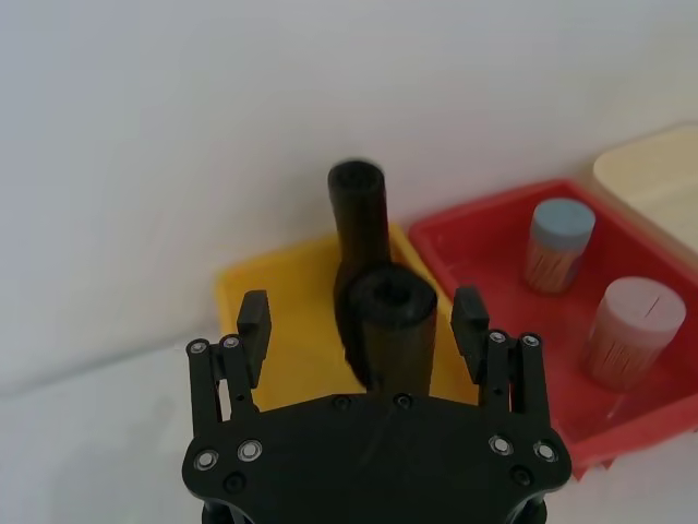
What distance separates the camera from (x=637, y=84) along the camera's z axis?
42.9cm

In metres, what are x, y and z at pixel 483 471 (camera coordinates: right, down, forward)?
(0.033, 0.050, 0.103)

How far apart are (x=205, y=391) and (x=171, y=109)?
0.724ft

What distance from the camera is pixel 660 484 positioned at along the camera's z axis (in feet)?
1.00

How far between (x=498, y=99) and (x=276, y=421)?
0.36 metres

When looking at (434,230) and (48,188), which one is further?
(434,230)

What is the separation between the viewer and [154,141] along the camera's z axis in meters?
0.30

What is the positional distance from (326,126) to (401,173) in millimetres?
93

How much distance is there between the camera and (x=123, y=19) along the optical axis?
24.6 cm

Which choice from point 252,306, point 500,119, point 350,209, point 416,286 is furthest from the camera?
point 500,119

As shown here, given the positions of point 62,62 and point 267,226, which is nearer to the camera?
point 62,62

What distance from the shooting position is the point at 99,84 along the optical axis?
0.863 ft

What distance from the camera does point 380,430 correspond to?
4.43 inches

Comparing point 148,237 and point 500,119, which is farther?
point 500,119

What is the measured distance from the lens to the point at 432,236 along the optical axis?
0.44 meters

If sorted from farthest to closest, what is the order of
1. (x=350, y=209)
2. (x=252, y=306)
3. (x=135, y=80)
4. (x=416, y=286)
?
(x=350, y=209)
(x=135, y=80)
(x=416, y=286)
(x=252, y=306)

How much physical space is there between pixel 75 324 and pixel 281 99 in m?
0.28

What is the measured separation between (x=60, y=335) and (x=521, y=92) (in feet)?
1.57

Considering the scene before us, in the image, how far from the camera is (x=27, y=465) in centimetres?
34.9

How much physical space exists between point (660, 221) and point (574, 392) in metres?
0.27

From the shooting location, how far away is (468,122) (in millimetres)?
387

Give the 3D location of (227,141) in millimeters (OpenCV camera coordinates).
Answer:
(-90, -91, 319)

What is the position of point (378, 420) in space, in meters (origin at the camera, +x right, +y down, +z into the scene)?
(0.008, 0.042, 0.115)
